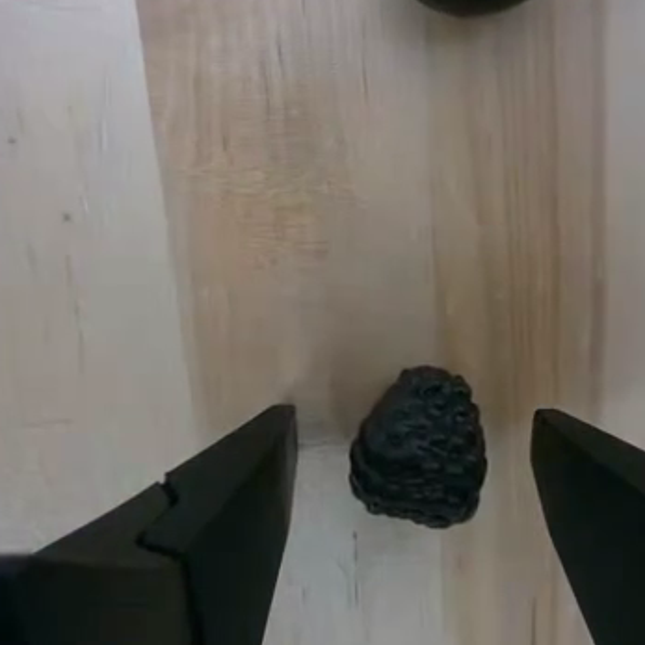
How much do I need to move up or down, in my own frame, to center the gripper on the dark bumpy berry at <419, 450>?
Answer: Moving 7 millimeters down aligns it.
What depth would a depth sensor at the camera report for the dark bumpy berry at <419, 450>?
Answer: That's 118 millimeters.
